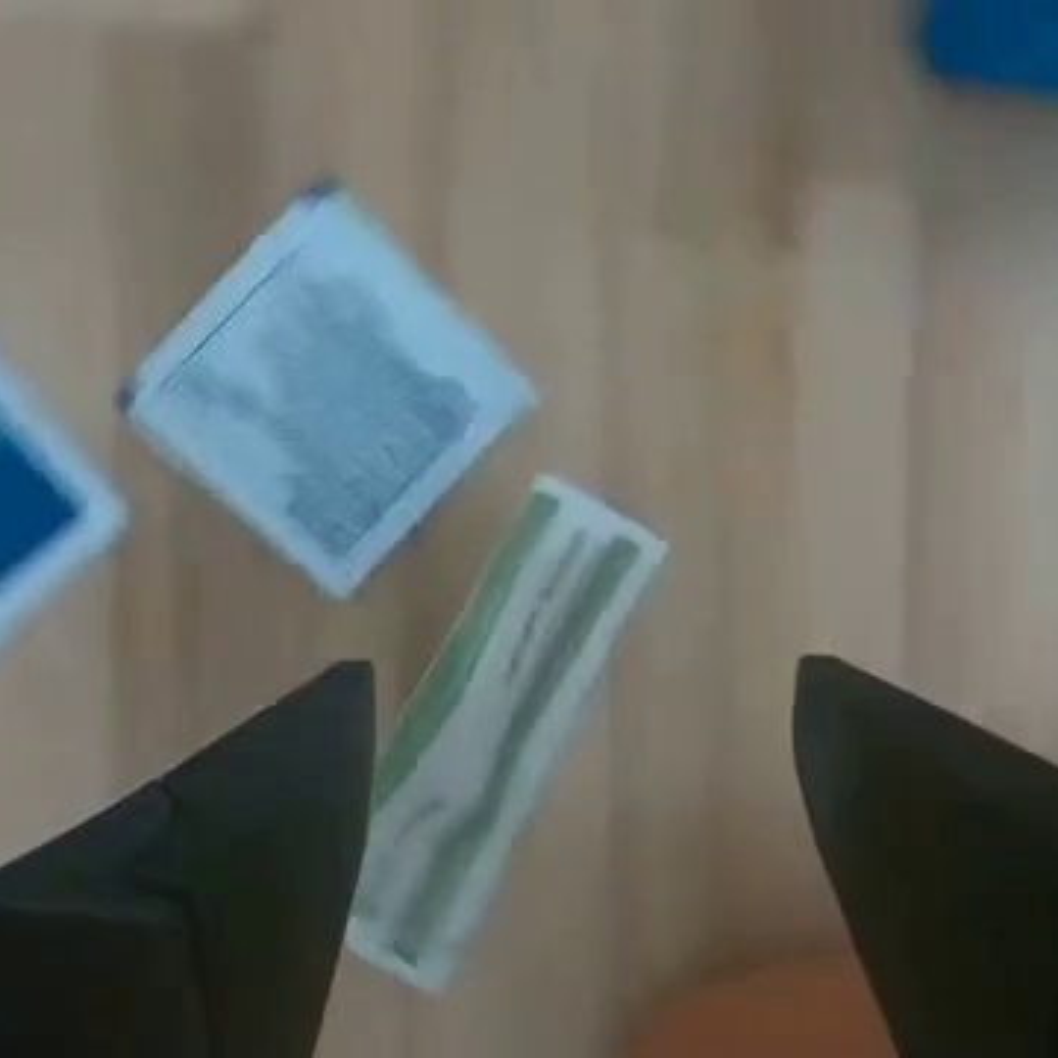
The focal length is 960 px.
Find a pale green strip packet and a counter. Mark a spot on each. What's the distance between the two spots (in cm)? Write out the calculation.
Pale green strip packet: at (498, 730), depth ≈ 16.7 cm
Counter: at (1041, 442), depth ≈ 17.9 cm
Difference across the image ≈ 11.5 cm
Depth difference = 17.9 - 16.7 = 1.2 cm
Distance = √(difference across the image² + depth difference²) = √(11.5² + 1.2²) = 11.6 cm
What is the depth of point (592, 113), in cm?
16.2
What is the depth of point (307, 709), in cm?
8.7
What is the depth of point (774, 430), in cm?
17.1
